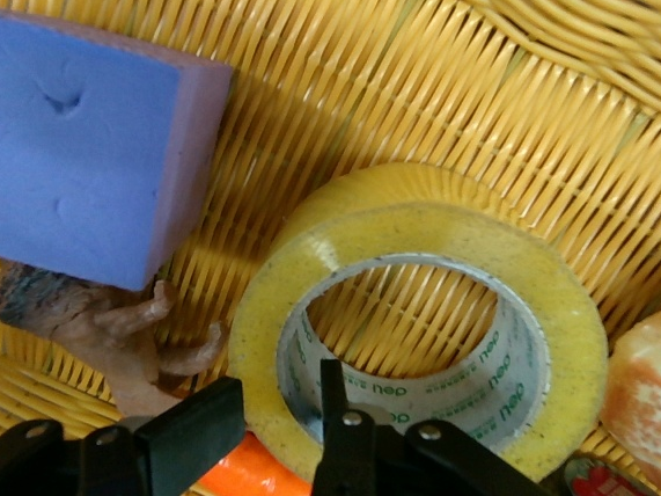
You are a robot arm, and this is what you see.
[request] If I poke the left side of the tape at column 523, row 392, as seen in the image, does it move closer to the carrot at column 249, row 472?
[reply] no
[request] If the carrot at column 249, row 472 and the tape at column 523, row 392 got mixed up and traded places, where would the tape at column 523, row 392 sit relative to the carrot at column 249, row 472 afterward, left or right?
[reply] left
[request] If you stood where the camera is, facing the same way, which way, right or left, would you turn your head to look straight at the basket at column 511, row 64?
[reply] right
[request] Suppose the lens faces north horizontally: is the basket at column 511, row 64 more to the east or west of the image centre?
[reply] east
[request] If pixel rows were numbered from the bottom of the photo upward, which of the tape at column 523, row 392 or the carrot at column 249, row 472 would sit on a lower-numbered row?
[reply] the carrot
